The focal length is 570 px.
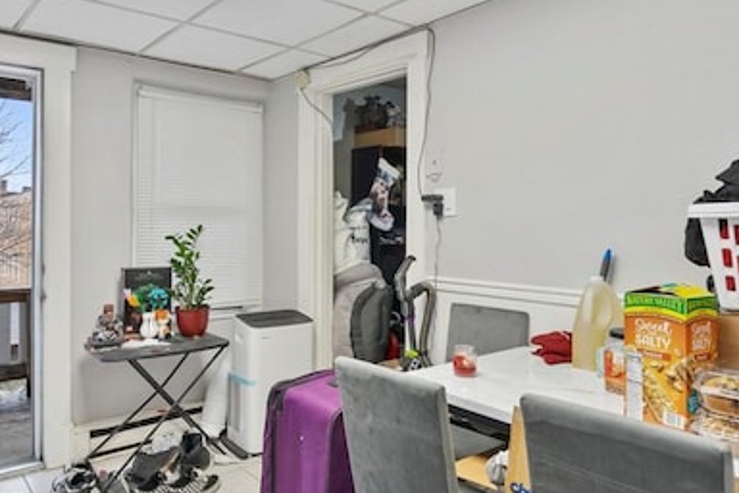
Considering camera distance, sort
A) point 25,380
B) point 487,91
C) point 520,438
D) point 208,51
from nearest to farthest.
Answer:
point 520,438
point 487,91
point 208,51
point 25,380

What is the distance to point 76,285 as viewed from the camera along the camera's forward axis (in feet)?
10.5

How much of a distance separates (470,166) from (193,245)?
6.43 ft

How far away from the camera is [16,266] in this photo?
4.60 metres

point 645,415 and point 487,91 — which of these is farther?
point 487,91

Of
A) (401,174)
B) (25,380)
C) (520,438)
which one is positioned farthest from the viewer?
(25,380)

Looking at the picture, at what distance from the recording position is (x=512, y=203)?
2565mm

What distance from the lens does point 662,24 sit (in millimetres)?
2096

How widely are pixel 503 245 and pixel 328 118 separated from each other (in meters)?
1.58

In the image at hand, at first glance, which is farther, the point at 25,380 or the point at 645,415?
the point at 25,380

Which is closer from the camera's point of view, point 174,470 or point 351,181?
point 174,470

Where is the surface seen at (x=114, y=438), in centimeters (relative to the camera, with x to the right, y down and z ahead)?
(-155, 116, 336)

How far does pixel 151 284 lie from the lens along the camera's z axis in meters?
3.42

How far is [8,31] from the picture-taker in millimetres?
2846

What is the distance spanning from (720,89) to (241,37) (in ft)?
7.31

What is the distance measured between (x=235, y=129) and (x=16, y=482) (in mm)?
2486

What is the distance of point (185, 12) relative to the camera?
8.68 ft

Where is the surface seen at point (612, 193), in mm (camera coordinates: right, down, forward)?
(915, -204, 2235)

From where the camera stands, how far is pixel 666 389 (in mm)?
1341

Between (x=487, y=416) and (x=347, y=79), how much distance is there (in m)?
2.37

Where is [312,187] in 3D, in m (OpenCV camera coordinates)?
(-0.38, -0.38, 3.63)

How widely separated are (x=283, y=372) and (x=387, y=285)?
0.87 meters

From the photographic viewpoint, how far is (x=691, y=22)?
2027mm
